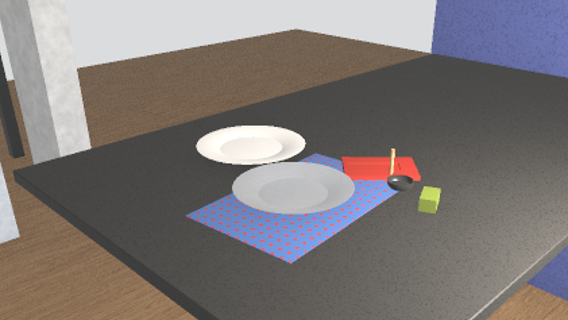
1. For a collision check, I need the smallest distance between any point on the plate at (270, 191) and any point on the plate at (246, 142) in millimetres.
19 millimetres
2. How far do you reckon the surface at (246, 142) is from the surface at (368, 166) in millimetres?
305 millimetres
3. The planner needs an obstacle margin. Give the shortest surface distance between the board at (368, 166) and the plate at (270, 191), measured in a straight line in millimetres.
11 millimetres
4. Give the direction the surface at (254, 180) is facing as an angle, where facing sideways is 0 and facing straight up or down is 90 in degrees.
73 deg
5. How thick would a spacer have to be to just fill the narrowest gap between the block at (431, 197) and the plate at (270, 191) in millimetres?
118 millimetres
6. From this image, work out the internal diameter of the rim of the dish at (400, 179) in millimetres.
49 millimetres
